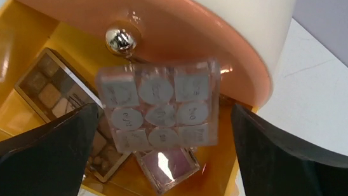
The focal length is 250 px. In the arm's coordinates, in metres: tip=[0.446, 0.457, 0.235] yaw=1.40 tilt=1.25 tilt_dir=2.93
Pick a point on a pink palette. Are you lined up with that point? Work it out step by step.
Pink palette: at (168, 165)
Going straight down, the gripper lands at: (163, 110)
Offset right in the image ≈ 0.012 m
Offset up in the image ≈ -0.028 m
Image right, in the arm's axes = (cos(yaw), sin(yaw)) = (cos(1.40), sin(1.40)) = (0.170, 0.985)
Image up, in the arm's axes = (-sin(yaw), cos(yaw)) = (-0.985, 0.170)
Move = offset right × image right + offset up × image up = 0.012 × (0.170, 0.985) + (-0.028) × (-0.985, 0.170) = (0.030, 0.007) m
Goal = tip + move = (0.446, 0.457) + (0.030, 0.007) = (0.476, 0.464) m
Length of the move = √(0.030² + 0.007²) = 0.031 m
Lined up (within 0.02 m)? 0.031 ≥ 0.02, so no
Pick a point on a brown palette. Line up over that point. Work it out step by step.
Brown palette: at (54, 92)
Going straight down, the gripper lands at: (163, 110)
Offset right in the image ≈ -0.095 m
Offset up in the image ≈ 0.033 m
Image right, in the arm's axes = (cos(yaw), sin(yaw)) = (cos(1.40), sin(1.40)) = (0.170, 0.985)
Image up, in the arm's axes = (-sin(yaw), cos(yaw)) = (-0.985, 0.170)
Move = offset right × image right + offset up × image up = -0.095 × (0.170, 0.985) + 0.033 × (-0.985, 0.170) = (-0.049, -0.088) m
Goal = tip + move = (0.446, 0.457) + (-0.049, -0.088) = (0.397, 0.369) m
Length of the move = √((-0.049)² + (-0.088)²) = 0.101 m
Lined up already (within 0.02 m)? 0.101 ≥ 0.02, so no
